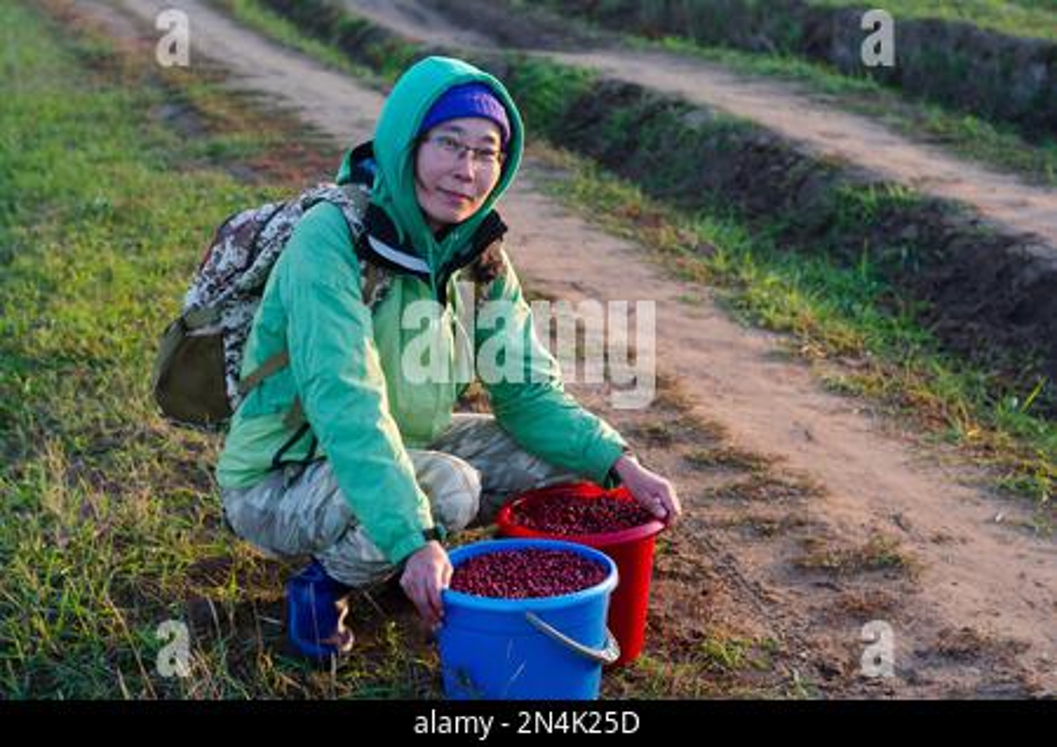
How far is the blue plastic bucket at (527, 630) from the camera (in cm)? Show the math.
Endpoints: (437, 645), (617, 647)
Actual size ≈ 33.7 cm
Apparent size = √((617 - 437)² + (647 - 645)²) = 180 px
Focal length ≈ 1450 px
Distance from the camera = focal length × actual size / apparent size = 1450 × 33.7 / 180 = 271.5 cm
